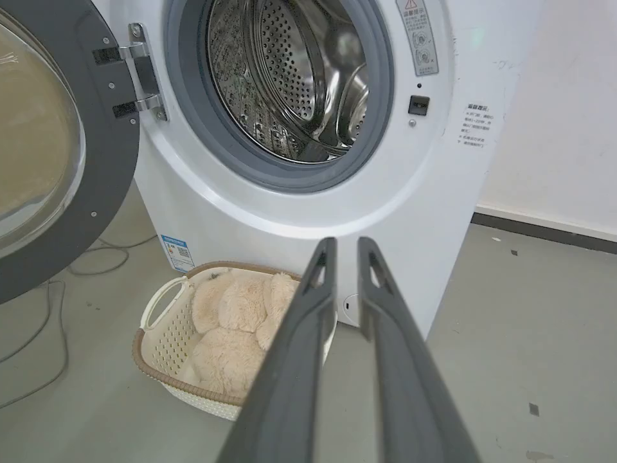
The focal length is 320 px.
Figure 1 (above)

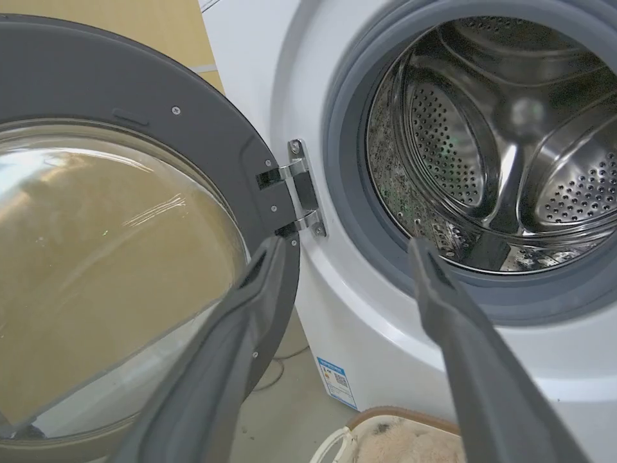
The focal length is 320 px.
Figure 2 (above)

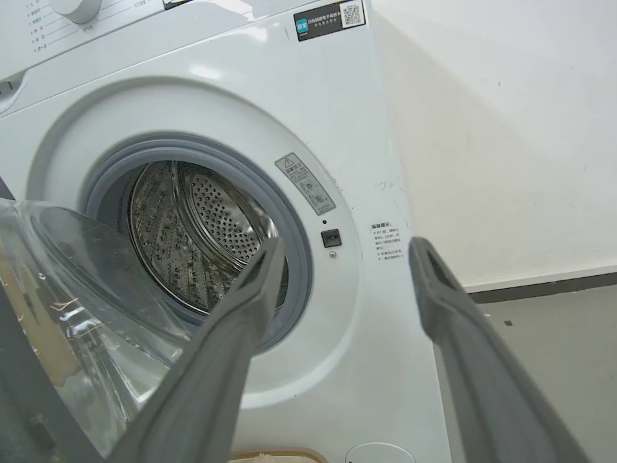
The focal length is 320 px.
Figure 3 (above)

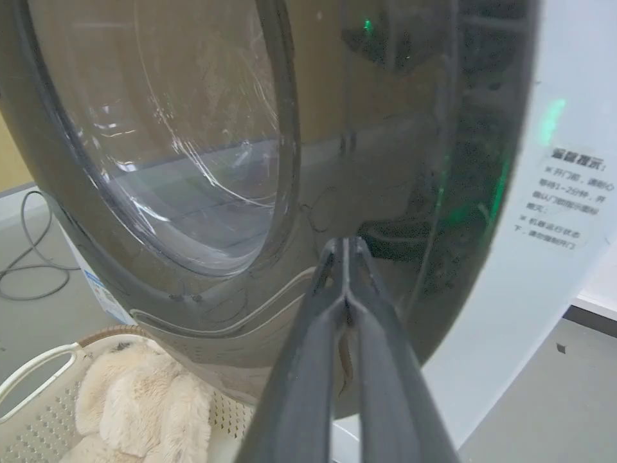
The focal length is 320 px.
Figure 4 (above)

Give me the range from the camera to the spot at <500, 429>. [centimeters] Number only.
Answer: 49.7
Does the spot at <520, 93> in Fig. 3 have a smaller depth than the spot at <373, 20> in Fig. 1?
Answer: no
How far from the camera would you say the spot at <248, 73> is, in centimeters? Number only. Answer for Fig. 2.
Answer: 39.2
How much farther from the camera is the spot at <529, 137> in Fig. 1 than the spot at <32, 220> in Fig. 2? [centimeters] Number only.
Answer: 43.9
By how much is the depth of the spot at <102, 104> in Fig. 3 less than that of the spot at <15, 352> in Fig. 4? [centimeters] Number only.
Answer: 19.4
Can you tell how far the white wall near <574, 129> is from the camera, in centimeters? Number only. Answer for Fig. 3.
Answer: 64.8
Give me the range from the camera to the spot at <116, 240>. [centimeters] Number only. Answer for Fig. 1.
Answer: 96.6
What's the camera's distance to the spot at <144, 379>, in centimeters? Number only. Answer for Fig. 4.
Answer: 38.7
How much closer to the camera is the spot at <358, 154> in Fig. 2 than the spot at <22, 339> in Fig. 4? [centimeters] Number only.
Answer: 21.1
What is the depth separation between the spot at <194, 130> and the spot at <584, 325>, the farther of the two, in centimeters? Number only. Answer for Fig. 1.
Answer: 12.3
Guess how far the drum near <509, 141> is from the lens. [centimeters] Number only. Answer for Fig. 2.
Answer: 56.0
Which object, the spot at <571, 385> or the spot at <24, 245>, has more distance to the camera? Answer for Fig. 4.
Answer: spot at <24, 245>
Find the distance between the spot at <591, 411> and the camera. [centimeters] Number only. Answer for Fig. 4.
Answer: 51.5
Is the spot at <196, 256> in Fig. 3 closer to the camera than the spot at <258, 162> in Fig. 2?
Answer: no
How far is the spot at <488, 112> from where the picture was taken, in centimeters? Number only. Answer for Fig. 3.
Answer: 67.9
